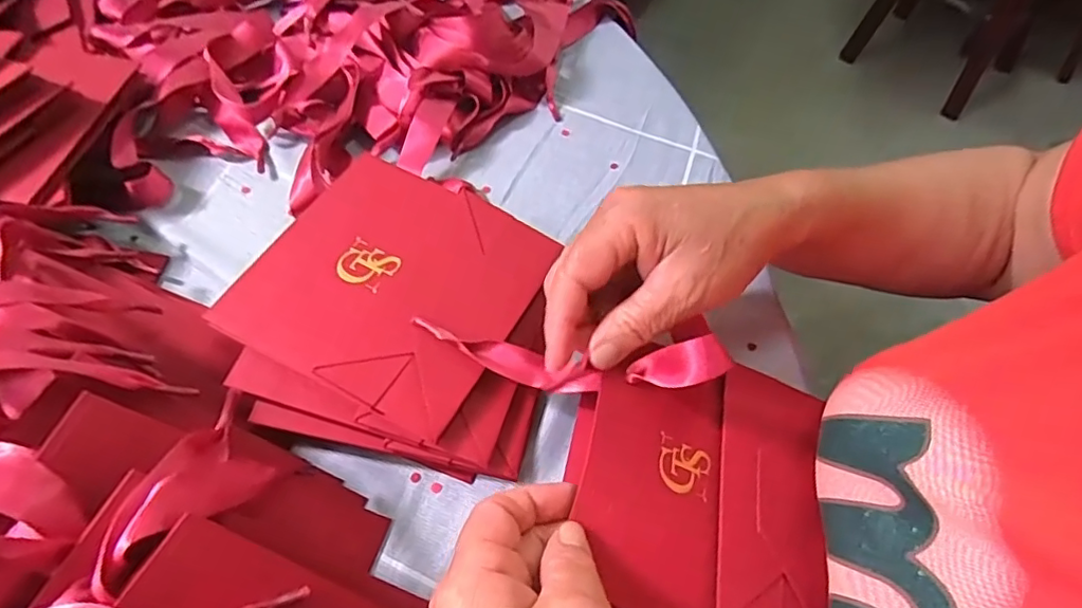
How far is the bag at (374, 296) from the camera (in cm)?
32.9
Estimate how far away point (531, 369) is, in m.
0.282
